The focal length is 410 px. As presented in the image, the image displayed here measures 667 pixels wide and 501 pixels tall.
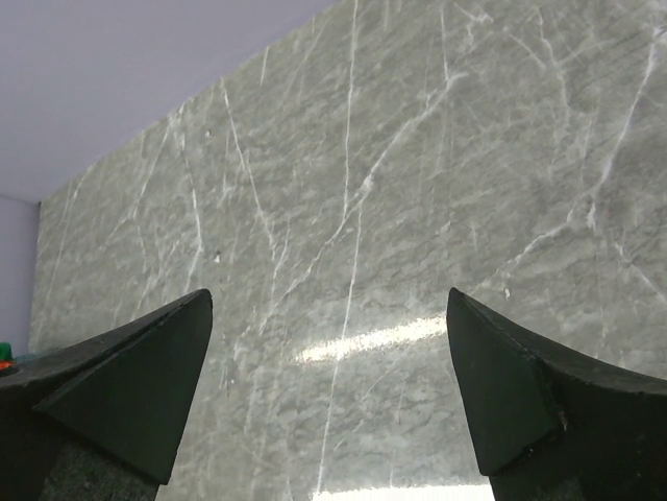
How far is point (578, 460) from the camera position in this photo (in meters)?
0.066

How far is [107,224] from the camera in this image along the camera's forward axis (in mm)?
703

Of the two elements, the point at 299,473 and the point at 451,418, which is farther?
the point at 299,473

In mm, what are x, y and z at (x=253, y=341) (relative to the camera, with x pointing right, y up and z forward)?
(-104, -111, 486)

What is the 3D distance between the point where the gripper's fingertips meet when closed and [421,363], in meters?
0.259

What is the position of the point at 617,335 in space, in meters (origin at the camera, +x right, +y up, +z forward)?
(0.210, -0.066, 0.308)

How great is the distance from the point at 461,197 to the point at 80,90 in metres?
0.593

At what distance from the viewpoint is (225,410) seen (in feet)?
1.595

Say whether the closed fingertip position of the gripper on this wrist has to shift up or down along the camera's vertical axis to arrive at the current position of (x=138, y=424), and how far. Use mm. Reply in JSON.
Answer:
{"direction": "down", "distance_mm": 23}

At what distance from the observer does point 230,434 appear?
47.5 centimetres

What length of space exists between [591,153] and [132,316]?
620mm

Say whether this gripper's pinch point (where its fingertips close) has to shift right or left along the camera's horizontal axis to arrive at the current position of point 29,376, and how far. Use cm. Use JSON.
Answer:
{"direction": "left", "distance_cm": 5.0}

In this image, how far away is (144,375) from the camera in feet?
0.322

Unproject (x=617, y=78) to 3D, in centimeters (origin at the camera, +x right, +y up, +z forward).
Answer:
(23.5, 14.5, 34.5)

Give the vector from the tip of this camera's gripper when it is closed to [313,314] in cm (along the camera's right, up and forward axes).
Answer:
(-2.6, -5.4, 30.3)

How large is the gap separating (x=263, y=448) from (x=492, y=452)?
40.5cm

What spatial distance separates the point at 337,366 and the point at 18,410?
0.378 meters

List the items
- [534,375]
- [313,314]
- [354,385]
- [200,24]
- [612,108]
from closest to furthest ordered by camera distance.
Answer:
[534,375], [612,108], [354,385], [313,314], [200,24]

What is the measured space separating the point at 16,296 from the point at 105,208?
30.5 cm

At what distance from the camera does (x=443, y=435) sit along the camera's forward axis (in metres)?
0.357

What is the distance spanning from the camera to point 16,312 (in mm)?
805

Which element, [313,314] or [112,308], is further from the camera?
[112,308]

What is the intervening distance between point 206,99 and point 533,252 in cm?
52.2

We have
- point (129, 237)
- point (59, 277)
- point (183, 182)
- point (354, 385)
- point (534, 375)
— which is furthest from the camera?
point (59, 277)

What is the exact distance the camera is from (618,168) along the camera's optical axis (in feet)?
1.086

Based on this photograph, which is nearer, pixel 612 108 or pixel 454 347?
pixel 454 347

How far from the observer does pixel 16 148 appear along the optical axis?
72.2 centimetres
